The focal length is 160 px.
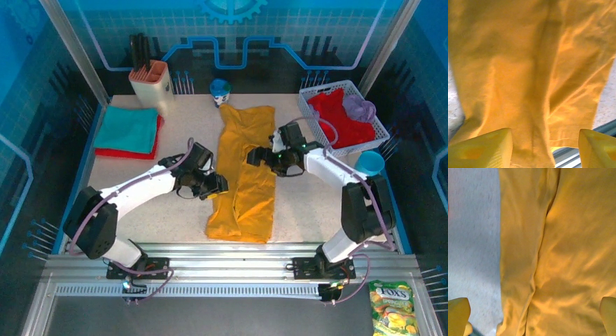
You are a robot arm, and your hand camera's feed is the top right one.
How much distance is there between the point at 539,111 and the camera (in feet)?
0.60

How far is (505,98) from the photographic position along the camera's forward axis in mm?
176

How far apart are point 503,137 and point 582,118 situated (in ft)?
0.70

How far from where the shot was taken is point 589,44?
0.687ft

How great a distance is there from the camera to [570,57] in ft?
0.65

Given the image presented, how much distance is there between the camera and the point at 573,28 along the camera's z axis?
183 mm

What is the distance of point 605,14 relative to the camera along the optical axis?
0.21 m

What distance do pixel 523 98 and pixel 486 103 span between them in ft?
0.14

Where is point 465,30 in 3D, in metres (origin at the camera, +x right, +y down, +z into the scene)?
(-0.053, -0.043, 0.130)

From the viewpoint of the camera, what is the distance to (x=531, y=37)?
16.0 cm

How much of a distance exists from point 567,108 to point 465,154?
0.620ft

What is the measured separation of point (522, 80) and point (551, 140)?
12.4cm

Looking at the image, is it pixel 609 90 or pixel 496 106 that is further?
pixel 609 90

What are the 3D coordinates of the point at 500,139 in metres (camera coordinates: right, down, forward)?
(-0.015, 0.026, 0.078)

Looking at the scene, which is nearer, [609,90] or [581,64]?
[581,64]

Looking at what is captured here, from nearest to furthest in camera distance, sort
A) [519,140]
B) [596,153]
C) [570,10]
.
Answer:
1. [596,153]
2. [570,10]
3. [519,140]

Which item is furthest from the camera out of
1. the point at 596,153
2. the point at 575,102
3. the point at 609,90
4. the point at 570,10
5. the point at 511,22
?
the point at 609,90

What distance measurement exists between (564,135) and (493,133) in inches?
7.76

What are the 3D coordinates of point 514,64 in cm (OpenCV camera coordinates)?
(-1.7, -2.0, 16.3)

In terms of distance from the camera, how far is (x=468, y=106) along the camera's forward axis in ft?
0.51

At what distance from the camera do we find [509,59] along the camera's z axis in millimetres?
158

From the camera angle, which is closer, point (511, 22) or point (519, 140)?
point (511, 22)
